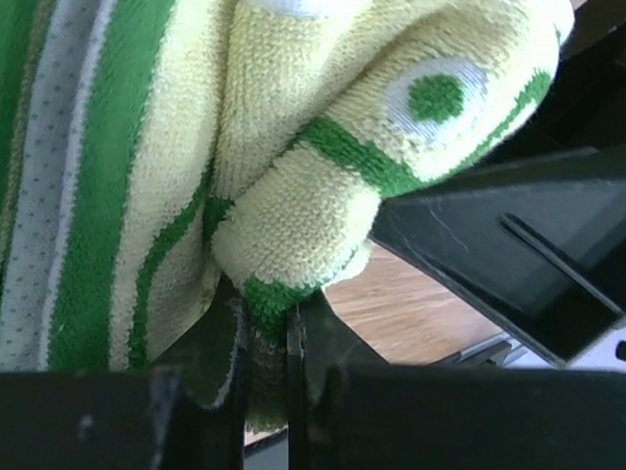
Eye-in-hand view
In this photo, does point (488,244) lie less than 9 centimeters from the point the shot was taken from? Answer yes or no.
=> No
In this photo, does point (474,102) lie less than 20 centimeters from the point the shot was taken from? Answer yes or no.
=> Yes
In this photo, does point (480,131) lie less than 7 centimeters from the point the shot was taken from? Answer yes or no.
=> No
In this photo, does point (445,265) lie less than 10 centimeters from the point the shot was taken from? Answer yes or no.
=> No
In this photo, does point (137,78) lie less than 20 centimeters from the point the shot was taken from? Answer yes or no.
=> Yes
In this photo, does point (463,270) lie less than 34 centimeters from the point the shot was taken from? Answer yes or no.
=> Yes
